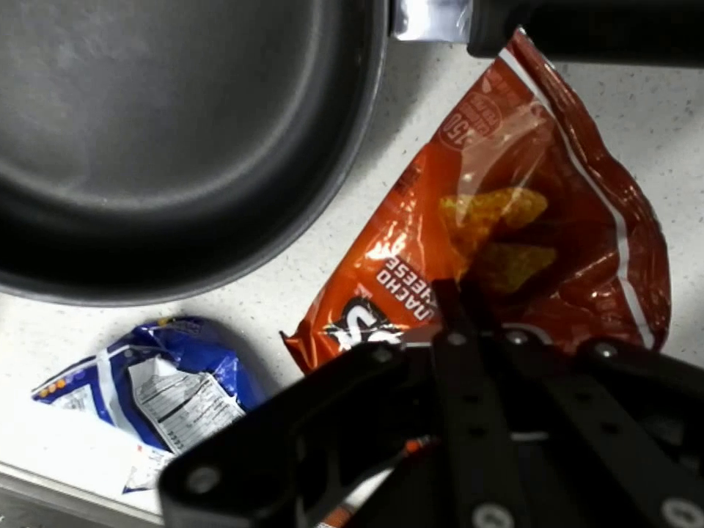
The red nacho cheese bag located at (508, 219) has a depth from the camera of 0.155 m.
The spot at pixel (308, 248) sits 0.331 m from the camera.
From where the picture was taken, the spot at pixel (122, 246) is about 0.305 m away.
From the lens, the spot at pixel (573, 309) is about 0.154 m away.
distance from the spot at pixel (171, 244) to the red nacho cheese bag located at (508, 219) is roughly 0.208 m
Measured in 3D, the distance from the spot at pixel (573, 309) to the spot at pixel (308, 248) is 0.200 m.
